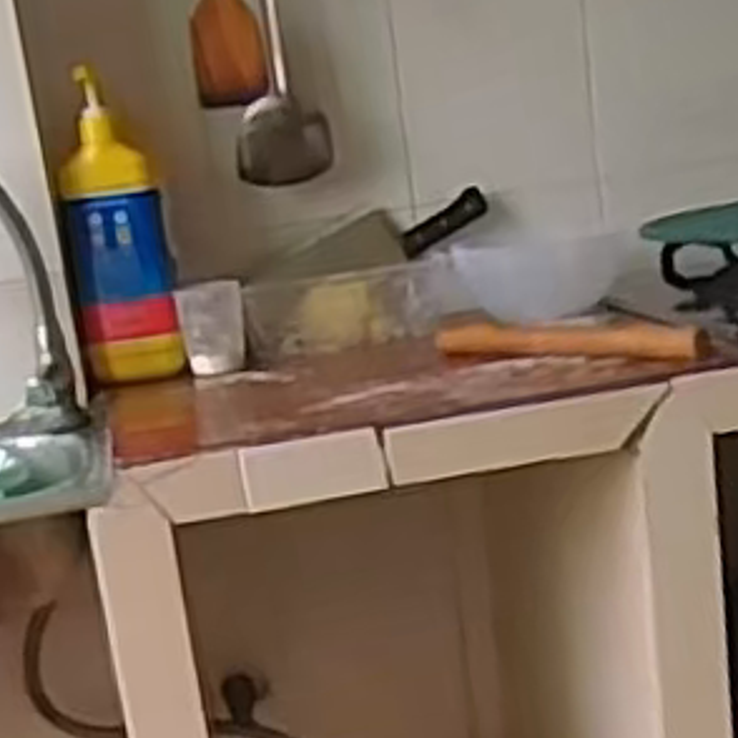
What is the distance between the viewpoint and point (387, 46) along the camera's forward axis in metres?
1.535

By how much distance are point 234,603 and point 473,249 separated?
47.1cm

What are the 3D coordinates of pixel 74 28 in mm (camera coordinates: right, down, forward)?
(-291, -332, 1484)

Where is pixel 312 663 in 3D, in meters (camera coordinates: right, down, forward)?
(-0.064, 0.336, 1.648)

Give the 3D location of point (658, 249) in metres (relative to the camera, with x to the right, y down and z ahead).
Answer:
(0.280, -0.113, 1.437)

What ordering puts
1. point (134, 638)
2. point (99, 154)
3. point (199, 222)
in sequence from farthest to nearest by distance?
point (199, 222) > point (99, 154) > point (134, 638)

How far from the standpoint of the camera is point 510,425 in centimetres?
109.0

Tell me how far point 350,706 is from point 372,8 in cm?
76.7

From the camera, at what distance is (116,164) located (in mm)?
1371

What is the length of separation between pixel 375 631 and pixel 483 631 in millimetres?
128

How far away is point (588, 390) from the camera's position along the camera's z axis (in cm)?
111.3

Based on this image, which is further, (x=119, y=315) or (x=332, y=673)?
(x=332, y=673)

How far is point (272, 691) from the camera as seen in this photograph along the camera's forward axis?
164.1cm

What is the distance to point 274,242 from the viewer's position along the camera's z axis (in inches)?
61.32

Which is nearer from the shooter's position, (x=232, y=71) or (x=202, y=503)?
(x=202, y=503)

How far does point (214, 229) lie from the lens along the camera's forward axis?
1.544 meters

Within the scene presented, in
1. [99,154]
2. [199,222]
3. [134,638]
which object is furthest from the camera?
[199,222]

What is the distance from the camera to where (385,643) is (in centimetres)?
165.3

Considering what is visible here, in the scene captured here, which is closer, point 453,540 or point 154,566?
point 154,566

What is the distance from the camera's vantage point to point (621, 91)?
5.325ft

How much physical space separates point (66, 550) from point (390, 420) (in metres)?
0.274

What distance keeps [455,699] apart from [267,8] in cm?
79.6

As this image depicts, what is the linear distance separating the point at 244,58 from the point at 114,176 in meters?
0.184
